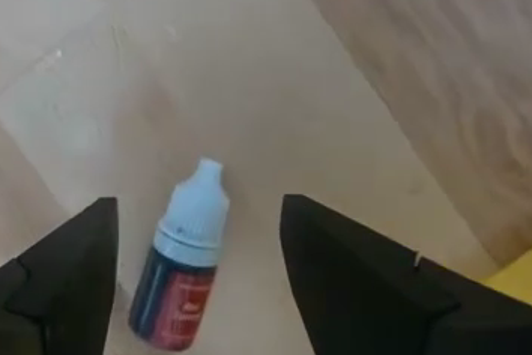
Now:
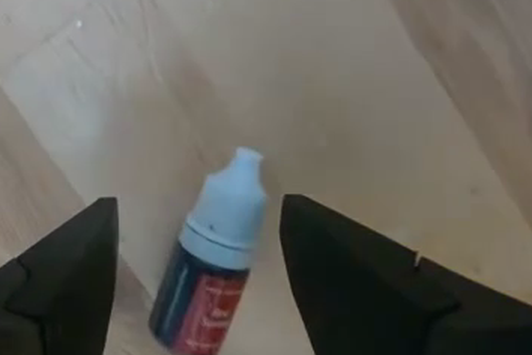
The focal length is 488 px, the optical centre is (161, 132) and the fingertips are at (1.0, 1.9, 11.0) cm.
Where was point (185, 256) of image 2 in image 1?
[158, 257]
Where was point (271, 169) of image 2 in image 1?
[230, 176]
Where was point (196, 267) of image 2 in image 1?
[168, 266]
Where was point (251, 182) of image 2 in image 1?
[214, 189]
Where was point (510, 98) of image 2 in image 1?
[441, 109]
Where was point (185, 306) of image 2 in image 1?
[160, 301]
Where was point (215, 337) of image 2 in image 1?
[188, 329]
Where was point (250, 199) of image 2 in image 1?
[213, 204]
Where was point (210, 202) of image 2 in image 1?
[178, 208]
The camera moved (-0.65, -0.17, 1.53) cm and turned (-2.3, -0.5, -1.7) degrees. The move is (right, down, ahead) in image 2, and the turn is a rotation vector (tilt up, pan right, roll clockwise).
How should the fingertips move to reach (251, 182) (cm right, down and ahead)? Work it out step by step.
Same point in image 1: (214, 189)
Lens distortion: small
Without the rotation = (214, 189) rotated by (2.3, 0.5, 1.7) degrees = (217, 171)
Parallax in x = 217 - 251 = -34 px
Pixels from centre = 217 - 161 = 56 px
Depth = (focal length * move right - pixels from centre * move ahead) / parallax = (488 * (-0.65) - 56 * 1.53) / (-34) = (-317.2 - 85.68) / (-34) = -402.88 / (-34) = 11.8 cm
Right of the camera = (x - centre x) * depth / focal length = (251 - 161) * 11.8 / 488 = 2.2 cm
Down from the camera = (y - centre y) * depth / focal length = (182 - 132) * 11.8 / 488 = 1.2 cm
From the fingertips = (right, down, depth) - fingertips = (2.2, 1.2, 11.8) - (1.0, 1.9, 11.0) = (1.2, -0.7, 0.8) cm
Between the fingers? maybe
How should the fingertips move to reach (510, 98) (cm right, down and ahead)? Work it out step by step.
Same point in image 1: (441, 109)
Lens distortion: small
Without the rotation = (441, 109) rotated by (2.3, 0.5, 1.7) degrees = (448, 98)
Parallax in x = 448 - 510 = -62 px
Pixels from centre = 448 - 161 = 287 px
Depth = (focal length * move right - pixels from centre * move ahead) / parallax = (488 * (-0.65) - 287 * 1.53) / (-62) = (-317.2 - 439.11) / (-62) = -756.31 / (-62) = 12.2 cm
Right of the camera = (x - centre x) * depth / focal length = (510 - 161) * 12.2 / 488 = 8.7 cm
Down from the camera = (y - centre y) * depth / focal length = (98 - 132) * 12.2 / 488 = -0.8 cm
From the fingertips = (right, down, depth) - fingertips = (8.7, -0.8, 12.2) - (1.0, 1.9, 11.0) = (7.7, -2.7, 1.2) cm
Between the fingers? no
